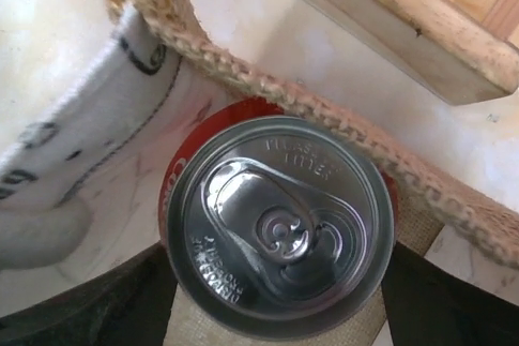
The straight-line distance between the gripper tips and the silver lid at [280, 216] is 5.4 cm.
